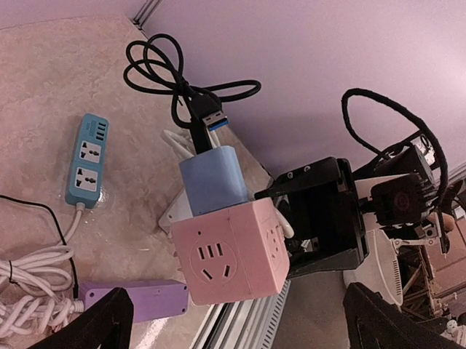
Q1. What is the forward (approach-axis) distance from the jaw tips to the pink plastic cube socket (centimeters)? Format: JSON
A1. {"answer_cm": 5.0}

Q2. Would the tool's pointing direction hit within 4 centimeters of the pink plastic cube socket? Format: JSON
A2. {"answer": true}

